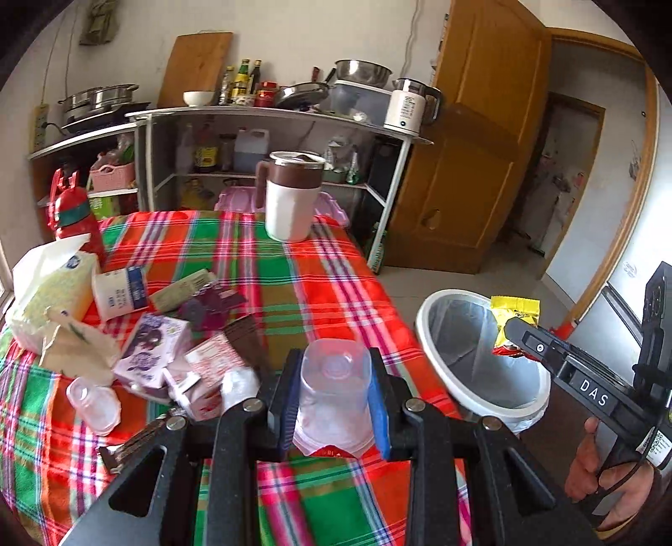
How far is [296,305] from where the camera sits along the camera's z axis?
0.964 feet

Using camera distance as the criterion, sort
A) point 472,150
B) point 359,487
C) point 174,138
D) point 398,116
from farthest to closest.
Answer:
point 472,150, point 174,138, point 398,116, point 359,487

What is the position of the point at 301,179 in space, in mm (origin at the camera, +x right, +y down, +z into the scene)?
(-43, -155, 342)

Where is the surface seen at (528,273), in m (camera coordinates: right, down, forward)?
(1.887, -0.152, 1.970)

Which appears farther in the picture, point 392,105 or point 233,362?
point 392,105

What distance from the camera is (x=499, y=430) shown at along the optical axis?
5.8 centimetres

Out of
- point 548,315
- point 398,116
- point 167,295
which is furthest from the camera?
point 548,315

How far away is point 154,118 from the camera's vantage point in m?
0.609

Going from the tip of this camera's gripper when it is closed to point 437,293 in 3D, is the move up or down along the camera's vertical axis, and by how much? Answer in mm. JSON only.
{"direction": "up", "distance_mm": 28}

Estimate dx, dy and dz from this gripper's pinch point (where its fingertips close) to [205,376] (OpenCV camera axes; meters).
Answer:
(-0.084, 0.024, 0.020)

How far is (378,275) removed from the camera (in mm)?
1309

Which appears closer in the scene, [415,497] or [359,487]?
[415,497]

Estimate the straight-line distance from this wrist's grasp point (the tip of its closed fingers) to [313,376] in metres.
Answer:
0.028

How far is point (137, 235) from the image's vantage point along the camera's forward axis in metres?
0.333

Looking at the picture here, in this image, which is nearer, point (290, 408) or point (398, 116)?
point (290, 408)

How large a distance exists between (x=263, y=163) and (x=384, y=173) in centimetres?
91.6

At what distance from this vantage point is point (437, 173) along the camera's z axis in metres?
1.098

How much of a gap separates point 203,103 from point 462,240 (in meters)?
1.483

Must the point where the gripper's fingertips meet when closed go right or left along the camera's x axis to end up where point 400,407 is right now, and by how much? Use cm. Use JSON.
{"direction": "right", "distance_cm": 2.3}

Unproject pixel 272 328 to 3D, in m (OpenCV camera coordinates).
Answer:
(-0.062, 0.041, 0.261)

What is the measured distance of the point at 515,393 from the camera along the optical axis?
1.011ft

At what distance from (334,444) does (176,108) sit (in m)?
0.975

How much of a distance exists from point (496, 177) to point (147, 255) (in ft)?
5.130

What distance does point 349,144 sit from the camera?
1.066 m

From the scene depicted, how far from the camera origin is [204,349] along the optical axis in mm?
166

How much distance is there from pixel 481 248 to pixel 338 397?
1.671 meters

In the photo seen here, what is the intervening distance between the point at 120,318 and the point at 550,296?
2670 mm
